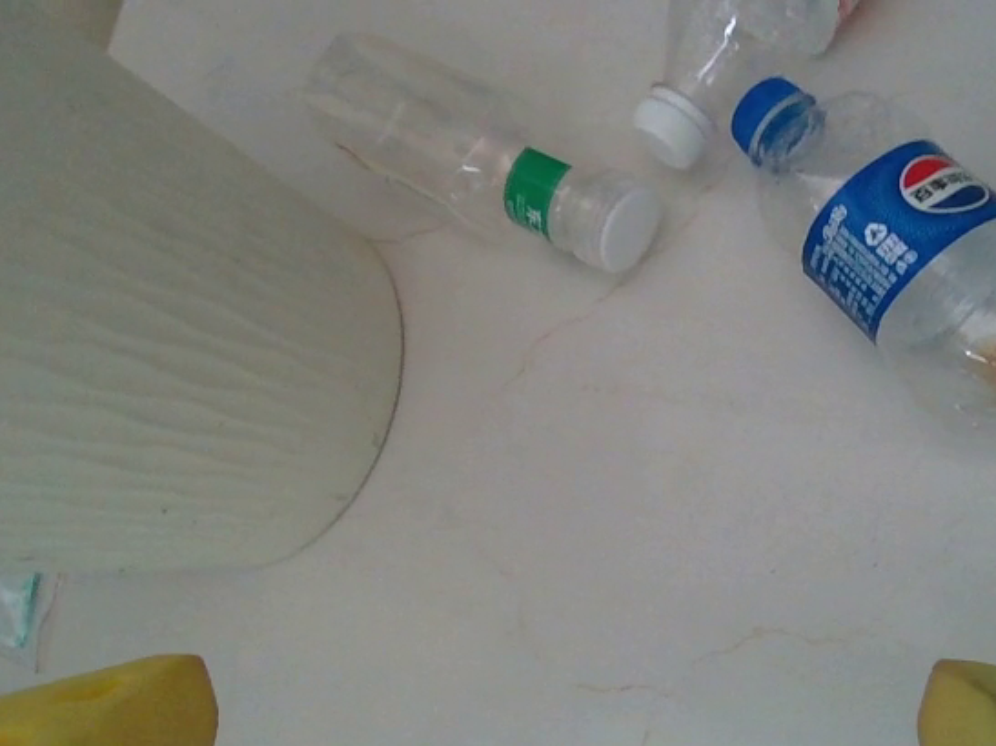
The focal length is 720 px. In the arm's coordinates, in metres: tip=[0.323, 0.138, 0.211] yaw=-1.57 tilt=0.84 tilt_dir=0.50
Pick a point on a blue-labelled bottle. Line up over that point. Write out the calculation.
Blue-labelled bottle: pixel (924, 255)
Going straight down, the gripper lands at: (817, 643)
Gap right in the picture ≈ 0.049 m
Gap up in the picture ≈ 0.116 m
Picture right, in the arm's axes = (cos(yaw), sin(yaw)) = (cos(-1.57), sin(-1.57)) = (0.001, -1.000)
Picture up, in the arm's axes = (-sin(yaw), cos(yaw)) = (1.000, 0.001)
Move = gap right × picture right + gap up × picture up = 0.049 × (0.001, -1.000) + 0.116 × (1.000, 0.001) = (0.116, -0.049) m
Target = tip + move = (0.323, 0.138) + (0.116, -0.049) = (0.439, 0.089) m
Length of the move = √(0.116² + (-0.049)²) = 0.126 m
Already lined up (within 0.02 m)? 0.126 ≥ 0.02, so no
